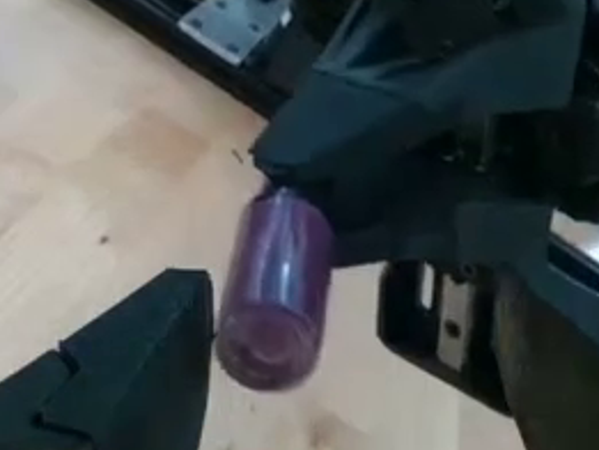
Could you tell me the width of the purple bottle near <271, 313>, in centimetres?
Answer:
1.6
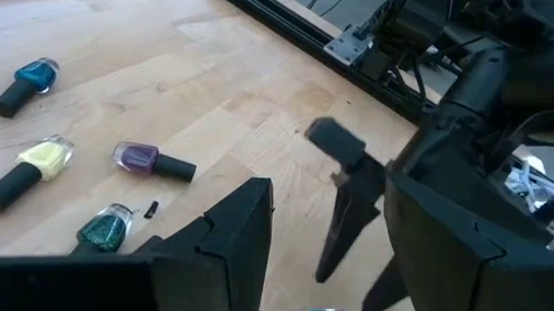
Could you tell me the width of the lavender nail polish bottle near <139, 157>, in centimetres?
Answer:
2.0
